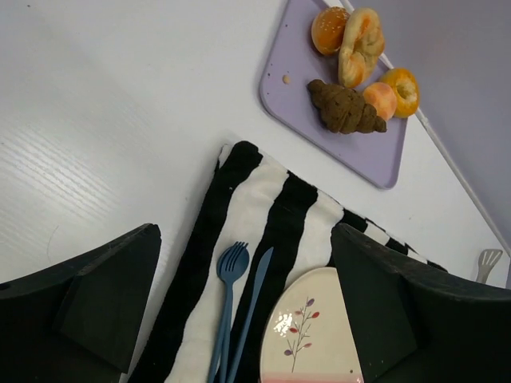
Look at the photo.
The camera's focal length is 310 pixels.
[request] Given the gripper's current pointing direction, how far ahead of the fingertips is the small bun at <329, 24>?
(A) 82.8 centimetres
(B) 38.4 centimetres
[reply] (B)
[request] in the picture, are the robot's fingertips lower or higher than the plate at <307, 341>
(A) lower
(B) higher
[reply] (B)
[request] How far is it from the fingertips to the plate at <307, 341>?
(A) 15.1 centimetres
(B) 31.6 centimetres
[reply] (B)
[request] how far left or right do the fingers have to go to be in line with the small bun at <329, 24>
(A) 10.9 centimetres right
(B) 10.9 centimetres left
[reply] (A)
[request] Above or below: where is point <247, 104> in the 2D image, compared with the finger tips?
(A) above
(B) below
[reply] (A)
